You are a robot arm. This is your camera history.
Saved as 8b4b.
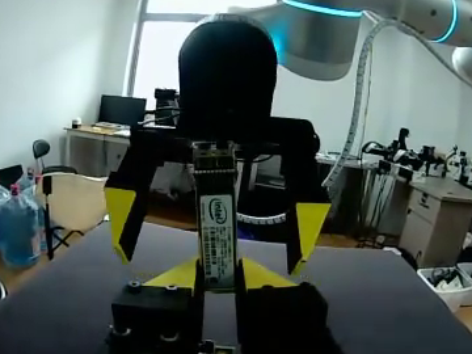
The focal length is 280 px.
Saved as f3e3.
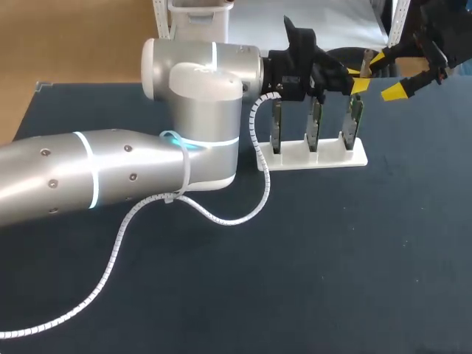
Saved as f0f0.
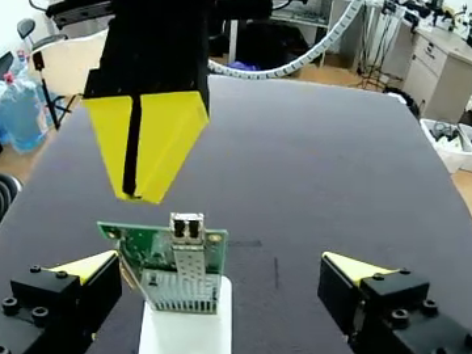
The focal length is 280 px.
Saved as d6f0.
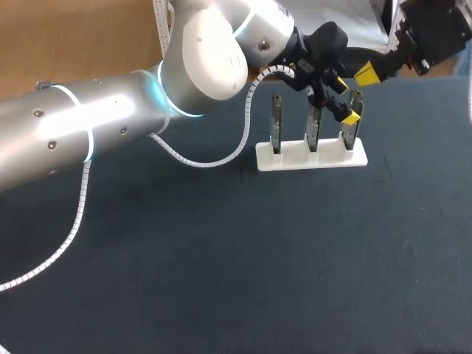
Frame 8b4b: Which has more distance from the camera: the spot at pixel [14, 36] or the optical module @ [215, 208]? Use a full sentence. Depth comparison of the optical module @ [215, 208] and the spot at pixel [14, 36]: the farther is the spot at pixel [14, 36].
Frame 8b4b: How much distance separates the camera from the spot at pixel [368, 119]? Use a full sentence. Seen from the camera, the spot at pixel [368, 119] lies at a depth of 9 ft.
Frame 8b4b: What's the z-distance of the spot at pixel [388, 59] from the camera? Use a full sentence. The camera's distance to the spot at pixel [388, 59] comes out to 8 ft.
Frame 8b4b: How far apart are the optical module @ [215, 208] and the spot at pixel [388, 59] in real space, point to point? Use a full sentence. Going straight from the optical module @ [215, 208] to the spot at pixel [388, 59] covers 11 ft.
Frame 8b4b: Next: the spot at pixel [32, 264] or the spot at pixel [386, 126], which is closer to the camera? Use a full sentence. Between the spot at pixel [386, 126] and the spot at pixel [32, 264], the nearer to the camera turns out to be the spot at pixel [32, 264].
